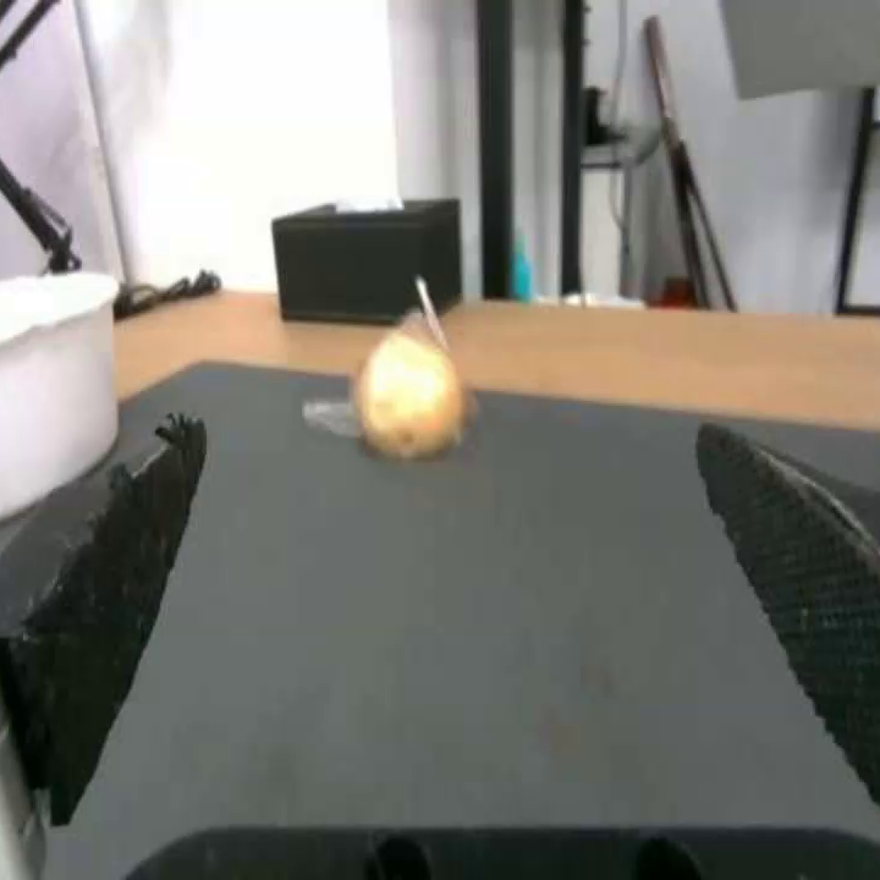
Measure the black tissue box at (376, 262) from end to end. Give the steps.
Actual size ≈ 22.0 cm
Edge pixels: (277, 268), (460, 258)
Size in the image = √((460 - 277)² + (268 - 258)²) = 183 px
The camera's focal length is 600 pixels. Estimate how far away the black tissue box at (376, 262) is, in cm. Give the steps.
Distance from the camera = focal length · actual size / size in the image = 600 · 22.0 / 183 = 72.1 cm
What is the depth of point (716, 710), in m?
0.239
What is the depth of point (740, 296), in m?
2.684
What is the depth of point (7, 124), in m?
0.999
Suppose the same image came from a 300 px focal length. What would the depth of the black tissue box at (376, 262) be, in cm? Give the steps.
Distance from the camera = focal length · actual size / size in the image = 300 · 22.0 / 183 = 36.1 cm
